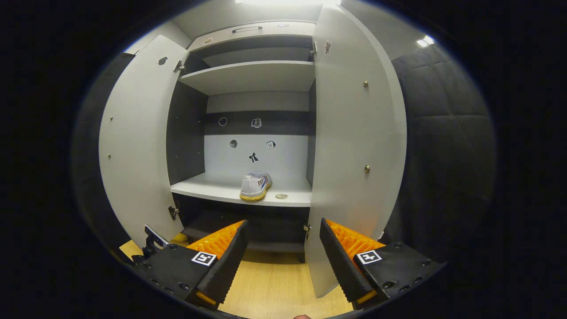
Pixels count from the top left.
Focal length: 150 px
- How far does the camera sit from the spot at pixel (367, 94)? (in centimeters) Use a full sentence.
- The spot at pixel (367, 94) appears at a camera distance of 10.6 cm.
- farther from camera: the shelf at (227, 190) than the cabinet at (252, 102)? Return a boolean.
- False
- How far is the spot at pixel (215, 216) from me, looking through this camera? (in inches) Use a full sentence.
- The spot at pixel (215, 216) appears at a camera distance of 19.7 in.
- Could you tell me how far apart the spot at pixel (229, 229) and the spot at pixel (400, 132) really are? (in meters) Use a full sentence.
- The estimated distance from the spot at pixel (400, 132) to the spot at pixel (229, 229) is 0.171 m.
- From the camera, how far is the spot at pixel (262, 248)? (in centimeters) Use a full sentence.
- The spot at pixel (262, 248) has a depth from the camera of 35.4 cm.
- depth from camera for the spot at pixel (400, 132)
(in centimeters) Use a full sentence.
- The spot at pixel (400, 132) appears at a camera distance of 7.4 cm.
